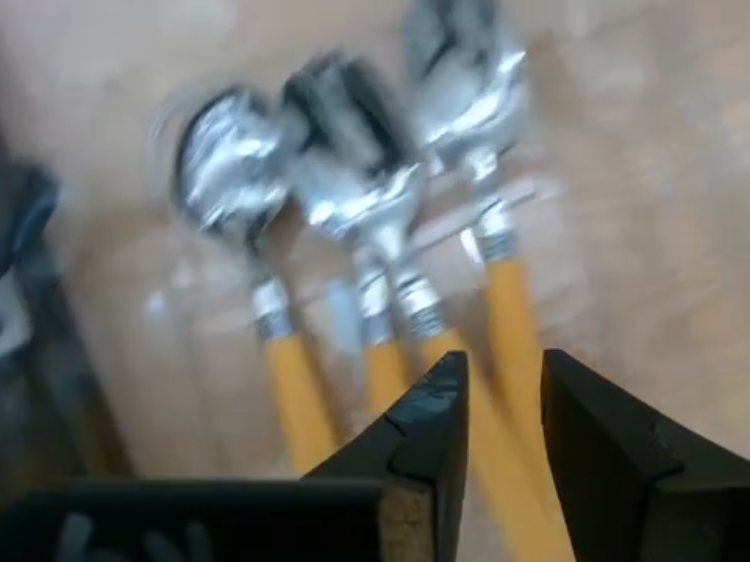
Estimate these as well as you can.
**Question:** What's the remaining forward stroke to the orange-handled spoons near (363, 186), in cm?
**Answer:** 8.7 cm.

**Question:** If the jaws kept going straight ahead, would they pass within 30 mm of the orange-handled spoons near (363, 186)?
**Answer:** No.

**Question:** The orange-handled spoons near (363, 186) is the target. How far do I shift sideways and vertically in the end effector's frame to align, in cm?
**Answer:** Left by 4.2 cm, then up by 2.7 cm.

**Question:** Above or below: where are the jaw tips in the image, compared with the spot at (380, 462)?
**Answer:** Above.

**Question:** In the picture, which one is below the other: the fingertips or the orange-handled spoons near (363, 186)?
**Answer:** The fingertips.

